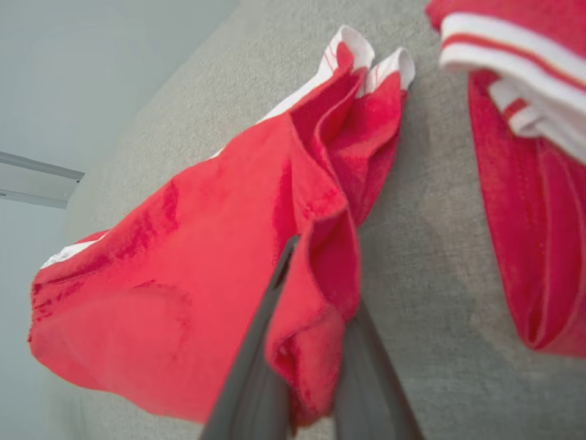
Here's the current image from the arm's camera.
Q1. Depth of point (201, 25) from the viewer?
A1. ~57.2 centimetres

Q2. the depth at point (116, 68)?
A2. ~65.1 centimetres

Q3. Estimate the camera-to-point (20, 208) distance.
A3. ~91.8 centimetres

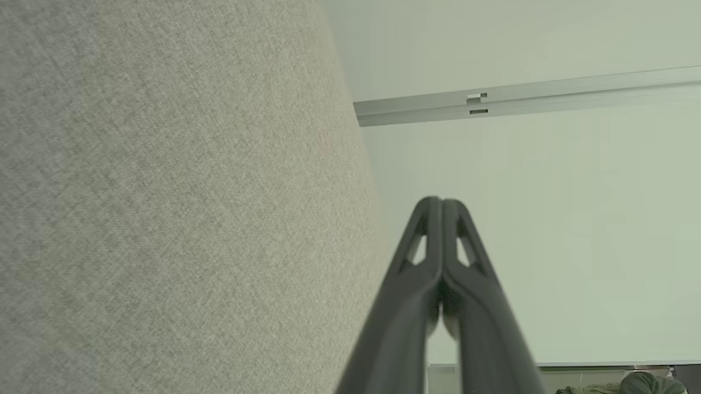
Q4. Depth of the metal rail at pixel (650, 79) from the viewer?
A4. ~60.0 centimetres

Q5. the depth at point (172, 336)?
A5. ~17.0 centimetres

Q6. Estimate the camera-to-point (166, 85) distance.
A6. ~17.0 centimetres

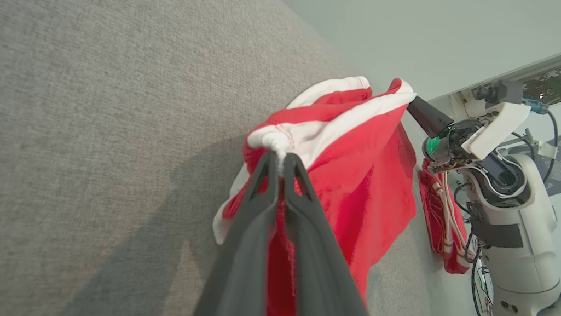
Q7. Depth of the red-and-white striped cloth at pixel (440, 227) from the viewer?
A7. ~39.4 centimetres

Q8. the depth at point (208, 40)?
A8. ~16.7 centimetres

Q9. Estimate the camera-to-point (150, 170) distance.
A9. ~12.0 centimetres

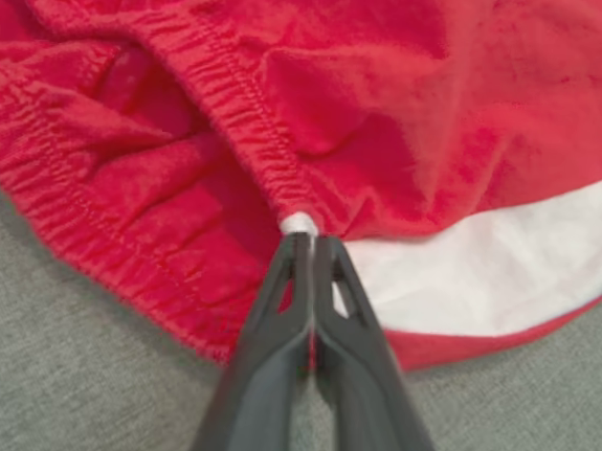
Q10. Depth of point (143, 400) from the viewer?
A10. ~10.5 centimetres

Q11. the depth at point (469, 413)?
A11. ~12.9 centimetres

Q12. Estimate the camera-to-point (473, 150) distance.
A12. ~13.6 centimetres

